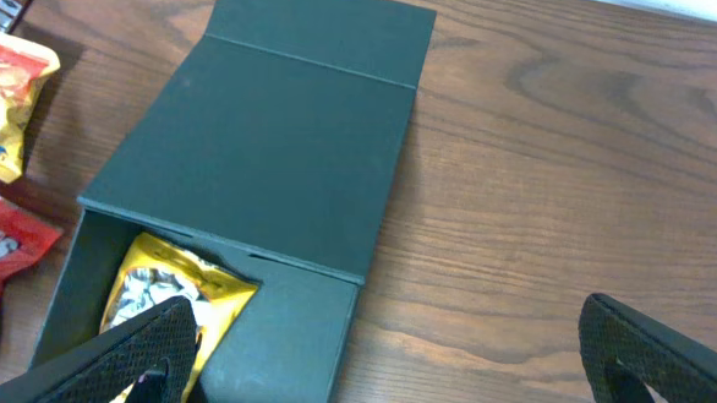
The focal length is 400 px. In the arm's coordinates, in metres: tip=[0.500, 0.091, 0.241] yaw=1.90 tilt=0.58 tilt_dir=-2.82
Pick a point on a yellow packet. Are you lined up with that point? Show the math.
Yellow packet: pixel (25, 60)
Where the gripper would land: (380, 266)
Offset right in the picture ~ -0.304 m
Offset up in the picture ~ 0.168 m
Picture right, in the arm's axes = (cos(yaw), sin(yaw)) = (cos(1.90), sin(1.90)) = (-0.323, 0.946)
Picture up, in the arm's axes = (-sin(yaw), cos(yaw)) = (-0.946, -0.323)
Move = offset right * picture right + offset up * picture up = -0.304 * (-0.323, 0.946) + 0.168 * (-0.946, -0.323) = (-0.061, -0.342) m
Goal = tip + move = (0.500, 0.091) + (-0.061, -0.342) = (0.439, -0.251) m
Distance to move = sqrt((-0.061)**2 + (-0.342)**2) = 0.347 m
Lined up (within 0.02 m)? 0.347 >= 0.02, so no
